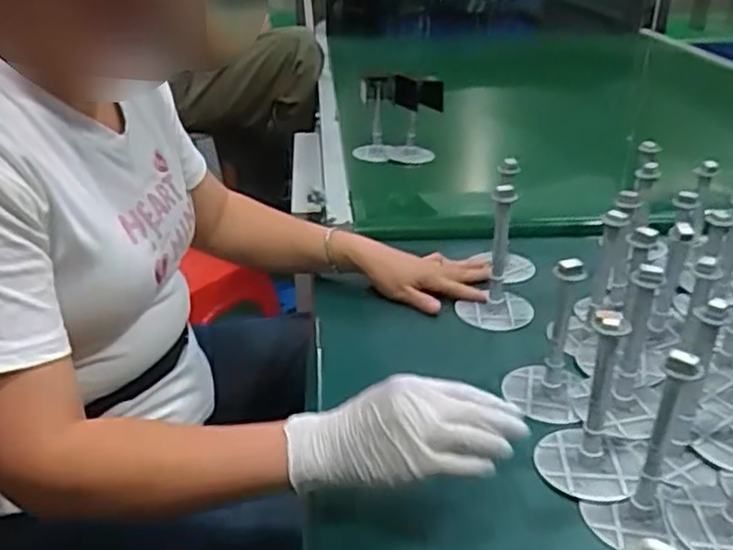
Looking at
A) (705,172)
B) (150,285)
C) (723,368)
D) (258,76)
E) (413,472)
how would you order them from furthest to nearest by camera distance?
1. (258,76)
2. (705,172)
3. (723,368)
4. (150,285)
5. (413,472)

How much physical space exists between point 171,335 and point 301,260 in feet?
0.77

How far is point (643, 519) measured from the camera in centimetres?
58.0

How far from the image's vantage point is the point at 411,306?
2.940ft

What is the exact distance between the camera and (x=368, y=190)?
5.227 feet

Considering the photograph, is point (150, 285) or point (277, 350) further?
point (277, 350)

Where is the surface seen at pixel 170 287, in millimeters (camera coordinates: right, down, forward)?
(-217, 14, 780)

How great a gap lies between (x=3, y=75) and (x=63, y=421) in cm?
28.1

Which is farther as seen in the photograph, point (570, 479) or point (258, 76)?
point (258, 76)

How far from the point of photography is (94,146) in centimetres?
64.7

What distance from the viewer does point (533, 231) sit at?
113.1 cm

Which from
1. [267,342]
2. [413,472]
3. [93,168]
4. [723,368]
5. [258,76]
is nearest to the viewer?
[413,472]

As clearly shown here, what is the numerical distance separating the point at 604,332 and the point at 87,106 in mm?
481

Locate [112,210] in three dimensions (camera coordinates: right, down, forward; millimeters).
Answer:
(-233, -59, 645)

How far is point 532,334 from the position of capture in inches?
34.32

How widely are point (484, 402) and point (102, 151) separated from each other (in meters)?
0.41

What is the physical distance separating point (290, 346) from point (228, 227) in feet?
0.66

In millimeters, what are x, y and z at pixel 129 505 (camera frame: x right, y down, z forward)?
(-189, 183, 561)

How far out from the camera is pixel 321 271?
0.97 meters

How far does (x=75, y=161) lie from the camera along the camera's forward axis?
608 millimetres

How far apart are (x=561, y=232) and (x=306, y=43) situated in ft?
3.04

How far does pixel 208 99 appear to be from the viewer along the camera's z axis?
2.00m
